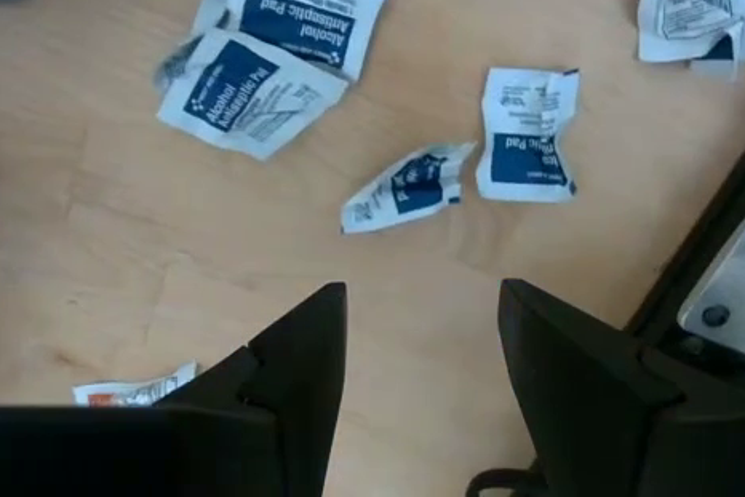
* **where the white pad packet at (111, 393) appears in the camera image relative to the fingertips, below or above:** below
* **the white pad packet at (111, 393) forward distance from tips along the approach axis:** 10 centimeters
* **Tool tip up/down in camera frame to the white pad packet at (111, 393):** down
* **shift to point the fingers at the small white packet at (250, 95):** 5 centimeters left / 3 centimeters up
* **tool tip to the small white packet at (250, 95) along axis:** 9 centimeters
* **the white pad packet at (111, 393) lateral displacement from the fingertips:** 13 centimeters left
